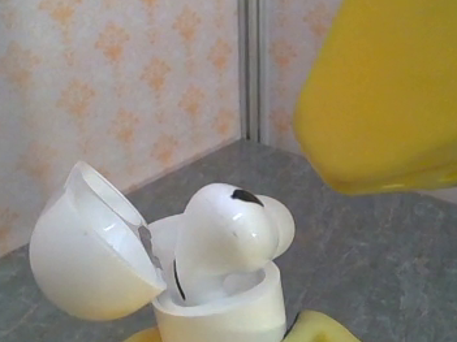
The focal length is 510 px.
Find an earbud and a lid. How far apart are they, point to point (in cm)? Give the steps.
Earbud: at (235, 230), depth ≈ 7.6 cm
Lid: at (95, 269), depth ≈ 7.0 cm
Difference across the image ≈ 2.0 cm
Depth difference = 7.6 - 7.0 = 0.6 cm
Distance = sqrt(difference across the image^2 + depth difference^2) = sqrt(2.0^2 + 0.6^2) = 2.1 cm
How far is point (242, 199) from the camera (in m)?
0.078
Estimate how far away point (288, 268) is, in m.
0.597
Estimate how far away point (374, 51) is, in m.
0.068
